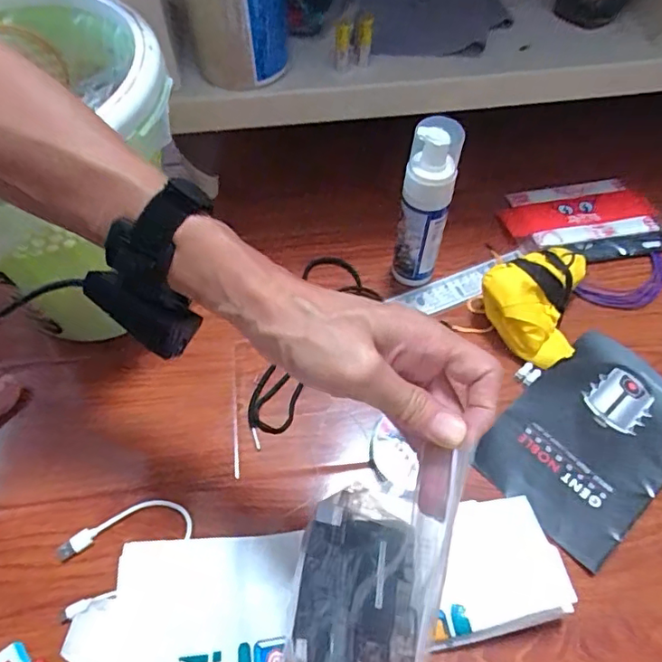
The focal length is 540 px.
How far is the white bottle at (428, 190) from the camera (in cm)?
52.4
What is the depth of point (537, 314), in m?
0.510
